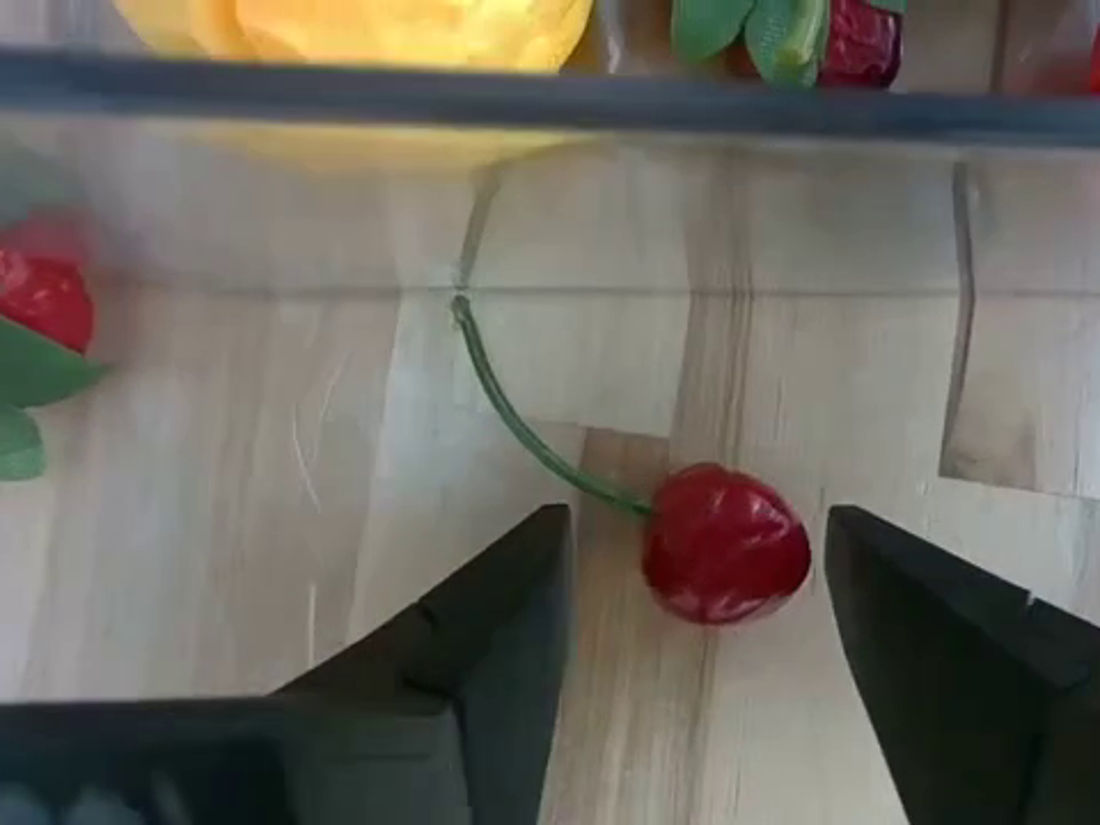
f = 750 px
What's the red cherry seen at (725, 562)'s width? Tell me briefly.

Something like 2 centimeters.

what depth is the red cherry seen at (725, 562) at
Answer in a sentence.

The red cherry seen at (725, 562) sits about 10 centimeters away.

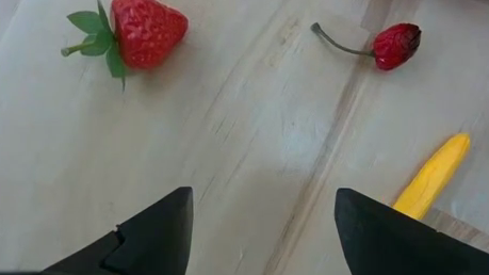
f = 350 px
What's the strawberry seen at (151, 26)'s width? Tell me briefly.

Something like 3 centimeters.

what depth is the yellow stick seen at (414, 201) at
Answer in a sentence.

The yellow stick seen at (414, 201) sits about 16 centimeters away.

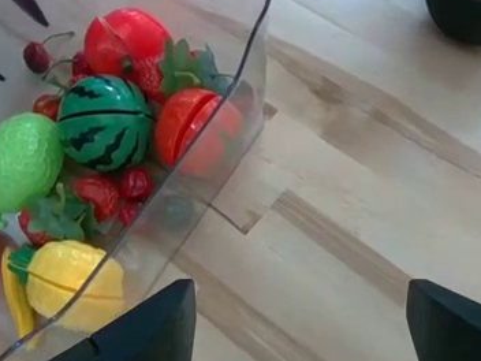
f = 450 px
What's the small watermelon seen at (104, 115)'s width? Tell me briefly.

Something like 6 centimeters.

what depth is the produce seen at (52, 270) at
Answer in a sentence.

The produce seen at (52, 270) sits about 24 centimeters away.

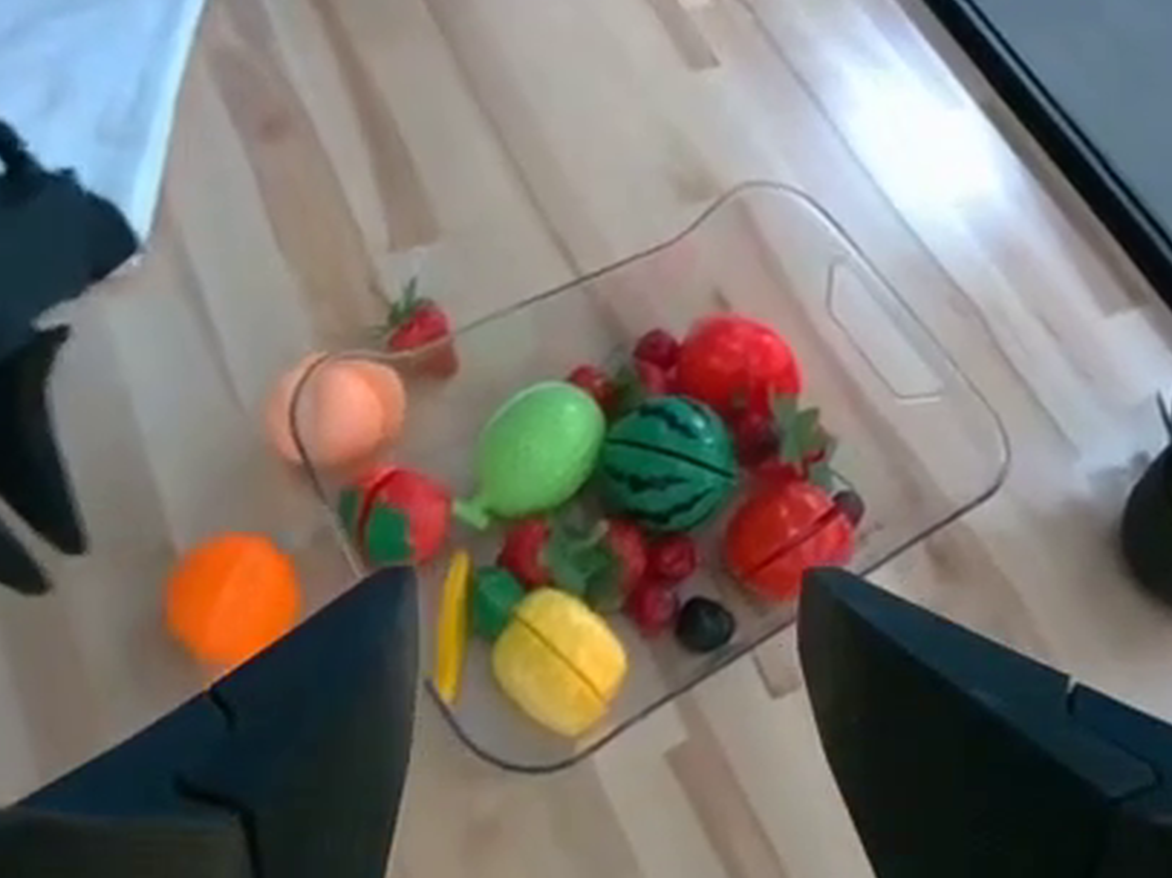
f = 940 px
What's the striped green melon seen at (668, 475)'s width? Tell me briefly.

Something like 6 centimeters.

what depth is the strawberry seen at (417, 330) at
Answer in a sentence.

The strawberry seen at (417, 330) sits about 45 centimeters away.

